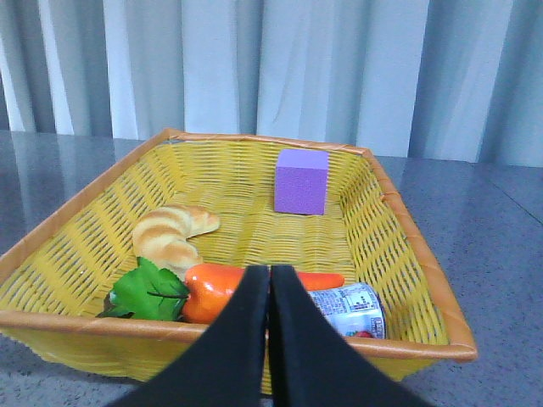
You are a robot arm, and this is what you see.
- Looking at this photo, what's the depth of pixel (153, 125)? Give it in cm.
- 74.8 cm.
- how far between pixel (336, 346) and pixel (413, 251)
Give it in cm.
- 26.6 cm.
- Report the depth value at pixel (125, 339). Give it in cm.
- 21.5 cm.
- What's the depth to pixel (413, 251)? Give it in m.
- 0.321 m.
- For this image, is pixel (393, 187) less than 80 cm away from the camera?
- Yes.
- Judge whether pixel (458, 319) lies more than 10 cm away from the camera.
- Yes.
